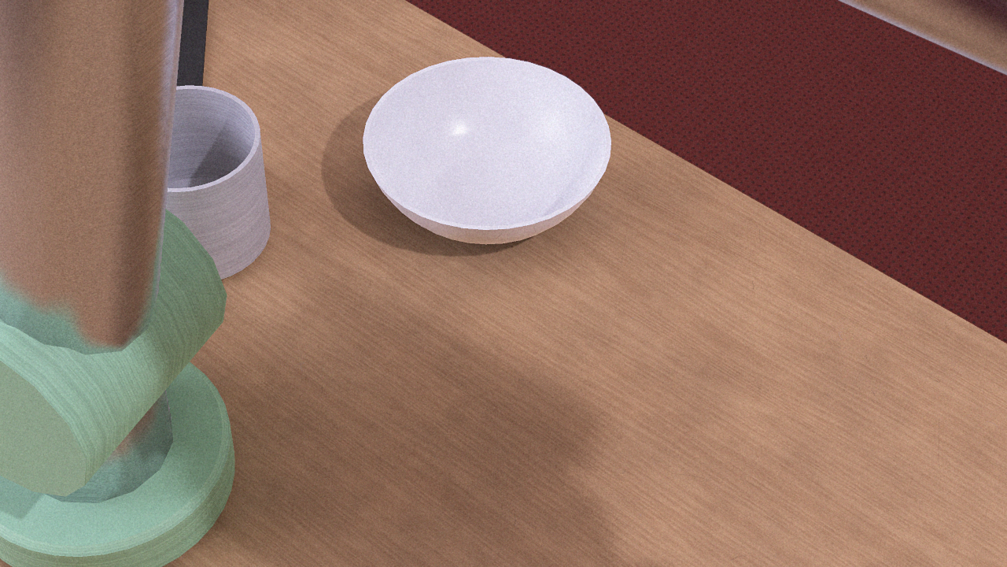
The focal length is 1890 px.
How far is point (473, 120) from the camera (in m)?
1.203
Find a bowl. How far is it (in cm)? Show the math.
Position in the image: (487, 148)
Edge pixels: (363, 150), (610, 150)
Span in the image = 610 - 363 = 247 px
Real span ≈ 14.9 cm
Depth = focal length · real span / span in the image = 1890 · 14.9 / 247 = 114.0 cm
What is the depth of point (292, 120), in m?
1.223
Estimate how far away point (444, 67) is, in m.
1.189
